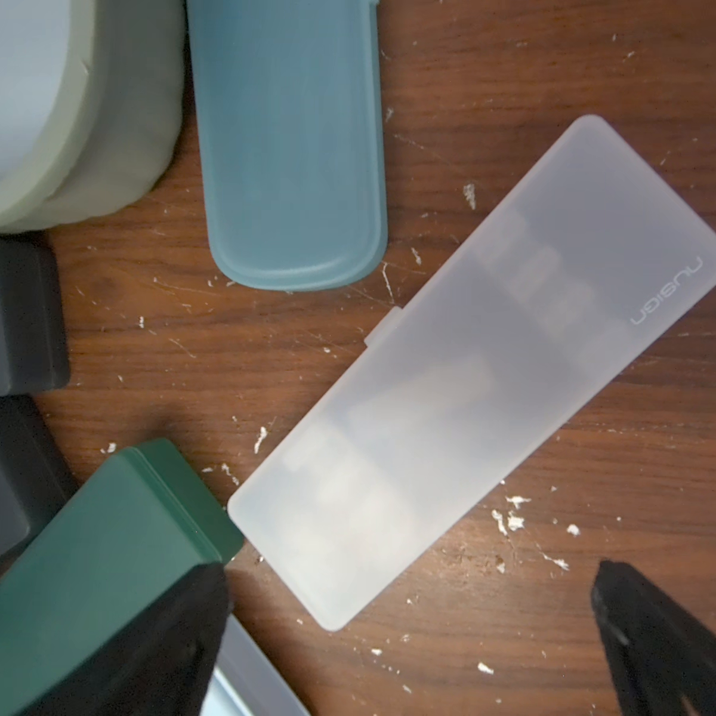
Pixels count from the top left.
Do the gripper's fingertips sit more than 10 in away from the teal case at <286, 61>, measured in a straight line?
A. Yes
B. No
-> B
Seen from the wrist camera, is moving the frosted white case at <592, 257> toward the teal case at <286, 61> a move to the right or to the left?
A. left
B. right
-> A
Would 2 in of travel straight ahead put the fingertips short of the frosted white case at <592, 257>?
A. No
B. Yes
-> B
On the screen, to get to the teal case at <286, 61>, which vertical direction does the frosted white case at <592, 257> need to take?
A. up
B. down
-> A
